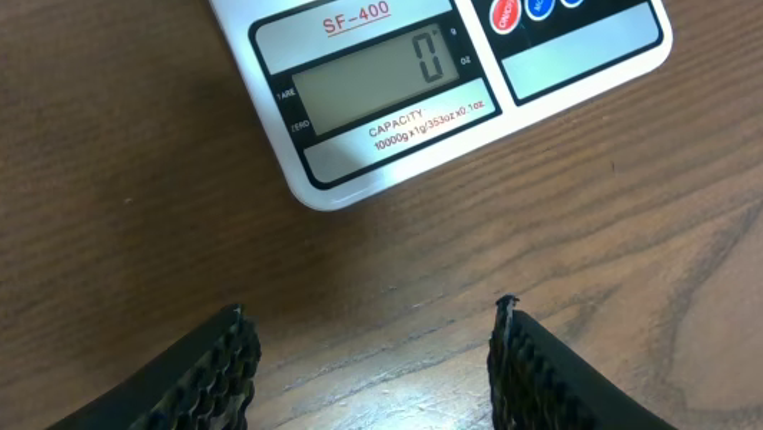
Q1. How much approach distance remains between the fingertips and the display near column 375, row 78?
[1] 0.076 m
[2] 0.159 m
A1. [1]

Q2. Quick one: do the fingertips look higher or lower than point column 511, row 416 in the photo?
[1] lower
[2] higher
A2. [2]

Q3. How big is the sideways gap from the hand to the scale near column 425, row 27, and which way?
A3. right: 0.016 m

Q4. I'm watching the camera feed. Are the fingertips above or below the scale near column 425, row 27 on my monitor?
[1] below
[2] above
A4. [1]

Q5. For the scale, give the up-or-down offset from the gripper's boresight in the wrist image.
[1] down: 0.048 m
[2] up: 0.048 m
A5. [2]

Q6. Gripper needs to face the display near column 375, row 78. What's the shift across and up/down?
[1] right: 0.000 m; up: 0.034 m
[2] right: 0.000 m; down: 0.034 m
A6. [1]

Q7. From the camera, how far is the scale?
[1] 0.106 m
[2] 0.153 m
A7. [2]

